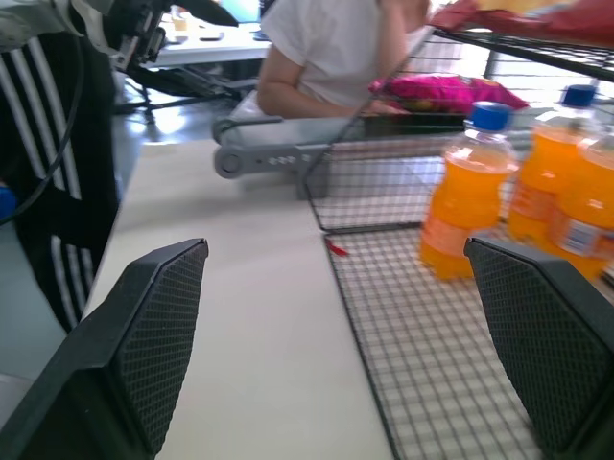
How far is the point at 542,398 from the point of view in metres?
0.070

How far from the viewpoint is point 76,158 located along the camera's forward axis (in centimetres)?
65.0

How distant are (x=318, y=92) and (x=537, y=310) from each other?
3.056 ft

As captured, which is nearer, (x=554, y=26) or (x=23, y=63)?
(x=554, y=26)

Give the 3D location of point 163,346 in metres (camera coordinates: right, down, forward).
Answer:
(-0.026, 0.022, 0.070)

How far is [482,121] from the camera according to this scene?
0.296 metres

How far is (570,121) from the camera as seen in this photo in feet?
1.133

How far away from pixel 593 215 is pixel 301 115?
26.72 inches

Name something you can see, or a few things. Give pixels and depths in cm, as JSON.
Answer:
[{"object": "bag", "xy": [441, 93], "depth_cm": 56.5}]

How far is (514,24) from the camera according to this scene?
21.9 centimetres

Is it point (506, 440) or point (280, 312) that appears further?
point (280, 312)

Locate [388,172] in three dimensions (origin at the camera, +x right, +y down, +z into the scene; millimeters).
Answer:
(113, -73, 506)

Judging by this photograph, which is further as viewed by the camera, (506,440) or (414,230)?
(414,230)

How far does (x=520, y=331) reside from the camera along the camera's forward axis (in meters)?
0.077

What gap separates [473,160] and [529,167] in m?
0.116

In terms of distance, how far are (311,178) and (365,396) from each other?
10.95 inches

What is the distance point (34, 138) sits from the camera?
0.616 metres

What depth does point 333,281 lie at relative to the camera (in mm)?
358
